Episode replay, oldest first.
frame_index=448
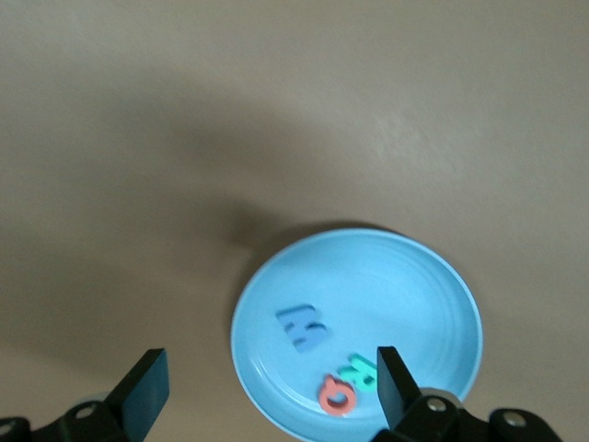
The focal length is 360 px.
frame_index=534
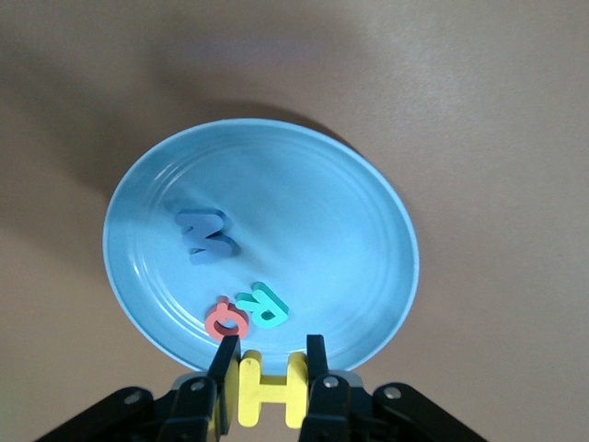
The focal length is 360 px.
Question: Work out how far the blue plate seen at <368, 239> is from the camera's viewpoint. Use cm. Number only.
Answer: 22.8

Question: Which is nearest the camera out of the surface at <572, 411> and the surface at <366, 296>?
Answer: surface at <366, 296>

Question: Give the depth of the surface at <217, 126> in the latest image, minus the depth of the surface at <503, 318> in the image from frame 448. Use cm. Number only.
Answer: -10.8

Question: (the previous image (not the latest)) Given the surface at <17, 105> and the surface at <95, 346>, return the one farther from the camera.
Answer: surface at <95, 346>

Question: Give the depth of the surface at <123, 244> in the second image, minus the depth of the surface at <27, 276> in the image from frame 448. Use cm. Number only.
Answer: -8.1

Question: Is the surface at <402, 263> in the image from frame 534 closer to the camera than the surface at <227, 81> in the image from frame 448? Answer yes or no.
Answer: Yes.

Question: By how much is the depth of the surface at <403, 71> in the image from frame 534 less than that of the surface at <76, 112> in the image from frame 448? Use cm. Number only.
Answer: 8.2

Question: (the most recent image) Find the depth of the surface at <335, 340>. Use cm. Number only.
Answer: 26.1

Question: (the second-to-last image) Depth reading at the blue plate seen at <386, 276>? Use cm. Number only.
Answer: 28.5

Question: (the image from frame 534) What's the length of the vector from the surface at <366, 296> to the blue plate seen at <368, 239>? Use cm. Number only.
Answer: 4.4

